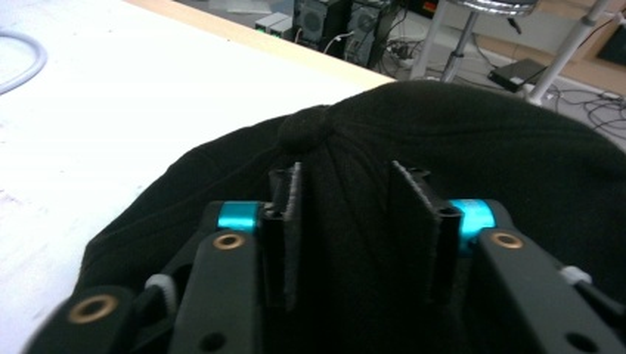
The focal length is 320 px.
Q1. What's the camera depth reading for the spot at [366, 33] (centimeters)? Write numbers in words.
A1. one hundred fifty-two centimetres

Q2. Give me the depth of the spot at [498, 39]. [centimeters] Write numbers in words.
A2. two hundred four centimetres

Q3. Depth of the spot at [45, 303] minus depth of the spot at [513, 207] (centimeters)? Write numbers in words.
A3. three centimetres

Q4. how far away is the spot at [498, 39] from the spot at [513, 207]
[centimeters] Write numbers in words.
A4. two hundred forty-one centimetres

